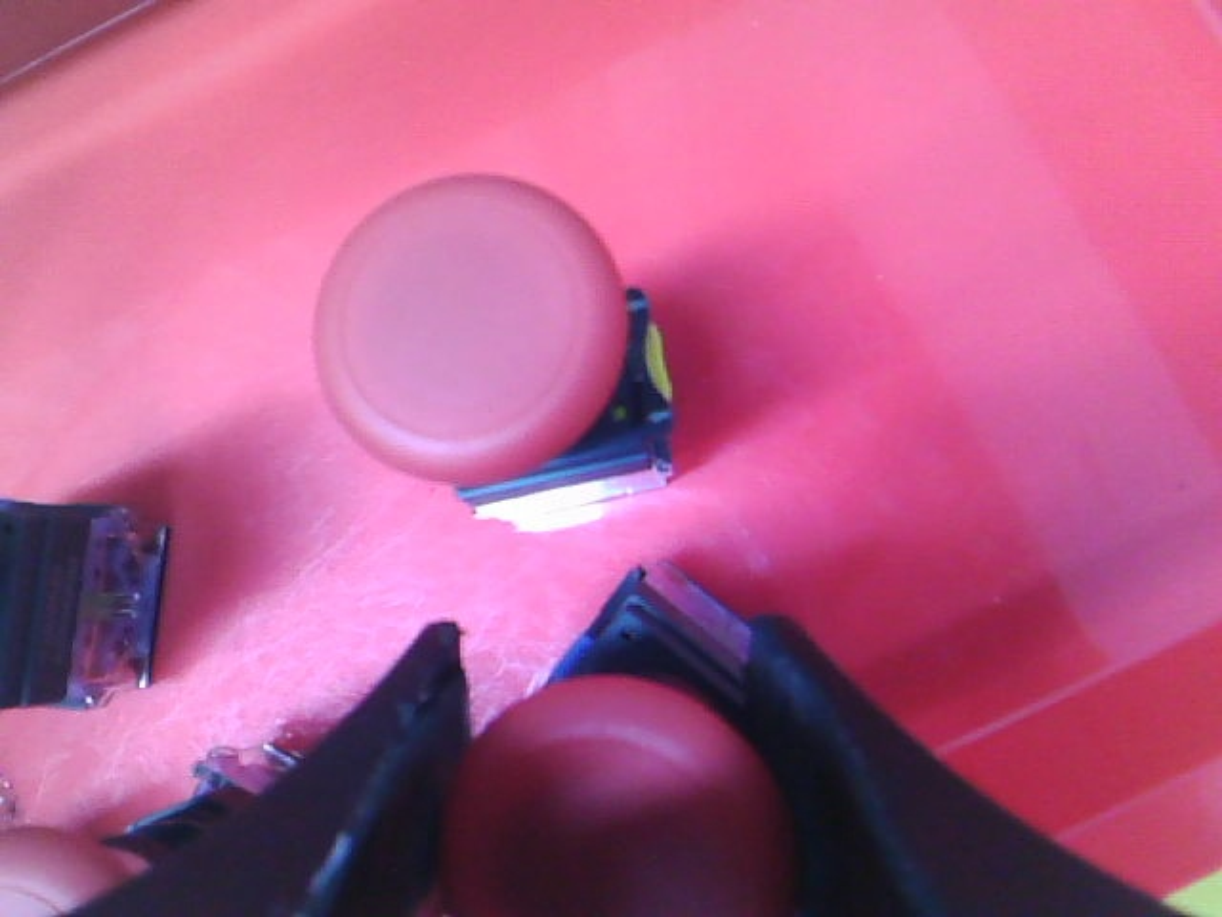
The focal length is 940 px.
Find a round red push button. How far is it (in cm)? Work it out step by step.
Location: (621, 805)
Edges: (453, 796), (778, 796)
Span in the image = 778 - 453 = 325 px
Real span ~ 3.2 cm
Distance = focal length * real span / span in the image = 940 * 3.2 / 325 = 9.3 cm
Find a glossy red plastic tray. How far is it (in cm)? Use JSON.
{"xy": [917, 251], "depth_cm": 18.7}
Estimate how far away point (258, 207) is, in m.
0.206
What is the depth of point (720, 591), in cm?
17.9
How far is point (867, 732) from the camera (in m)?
0.086
